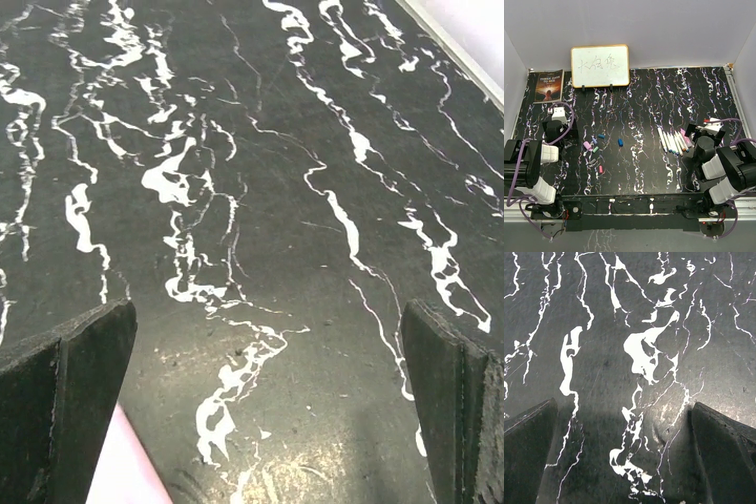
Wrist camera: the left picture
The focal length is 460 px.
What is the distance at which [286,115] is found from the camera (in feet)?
1.03

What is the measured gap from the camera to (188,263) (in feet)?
0.81

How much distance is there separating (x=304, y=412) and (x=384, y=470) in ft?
0.13

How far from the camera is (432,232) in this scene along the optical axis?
0.822 ft

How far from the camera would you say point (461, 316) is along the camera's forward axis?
21.9 centimetres

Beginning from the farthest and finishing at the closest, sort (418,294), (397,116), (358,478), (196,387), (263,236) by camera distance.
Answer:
(397,116) > (263,236) > (418,294) > (196,387) > (358,478)

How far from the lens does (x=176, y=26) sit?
385 millimetres

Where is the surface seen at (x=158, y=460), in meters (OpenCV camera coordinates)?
(-0.038, 0.086, 0.191)

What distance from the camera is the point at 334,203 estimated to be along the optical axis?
0.872ft

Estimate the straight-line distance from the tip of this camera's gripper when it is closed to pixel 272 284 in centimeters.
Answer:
8.8

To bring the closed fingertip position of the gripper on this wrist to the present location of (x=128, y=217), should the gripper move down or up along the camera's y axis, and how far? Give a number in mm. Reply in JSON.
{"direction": "up", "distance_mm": 38}

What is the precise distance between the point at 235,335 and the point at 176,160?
128 mm

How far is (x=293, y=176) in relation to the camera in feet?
0.92

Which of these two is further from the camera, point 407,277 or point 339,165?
point 339,165

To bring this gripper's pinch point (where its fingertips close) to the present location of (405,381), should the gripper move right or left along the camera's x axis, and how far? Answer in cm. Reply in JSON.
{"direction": "right", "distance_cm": 6.5}

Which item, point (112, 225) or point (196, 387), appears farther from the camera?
point (112, 225)

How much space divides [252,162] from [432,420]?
0.676ft

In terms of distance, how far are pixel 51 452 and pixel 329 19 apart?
0.39m

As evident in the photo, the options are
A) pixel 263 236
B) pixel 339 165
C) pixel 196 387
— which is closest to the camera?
pixel 196 387

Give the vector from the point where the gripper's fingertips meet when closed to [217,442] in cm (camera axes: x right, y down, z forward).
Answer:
(-1.9, 6.2, 4.4)

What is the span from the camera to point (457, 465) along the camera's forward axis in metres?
0.10

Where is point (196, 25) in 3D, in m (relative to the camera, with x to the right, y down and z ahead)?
(-0.045, -0.190, 0.386)

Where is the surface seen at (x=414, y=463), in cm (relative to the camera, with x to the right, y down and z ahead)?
(6.8, 8.8, 18.3)

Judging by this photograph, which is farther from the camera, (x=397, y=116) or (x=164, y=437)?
(x=397, y=116)

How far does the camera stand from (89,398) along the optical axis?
4.61 inches

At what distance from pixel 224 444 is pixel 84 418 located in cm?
9.3
